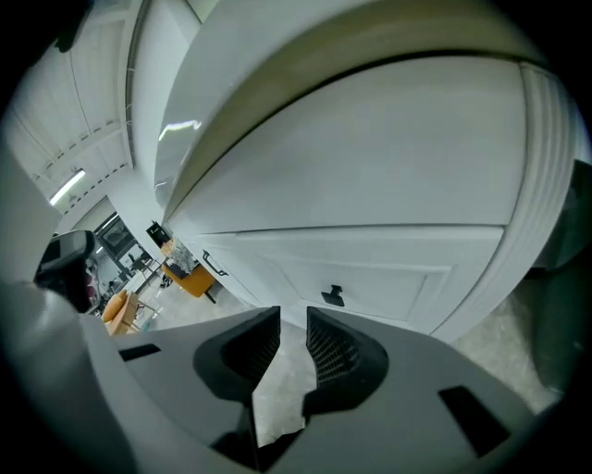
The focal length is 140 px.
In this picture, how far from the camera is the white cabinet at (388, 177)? 6.3 cm
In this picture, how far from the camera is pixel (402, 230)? 7.9 cm
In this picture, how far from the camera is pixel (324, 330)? 8.3 cm
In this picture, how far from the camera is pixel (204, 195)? 17.1 cm
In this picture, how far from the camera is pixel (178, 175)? 10.4 cm
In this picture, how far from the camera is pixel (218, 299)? 110.5 cm
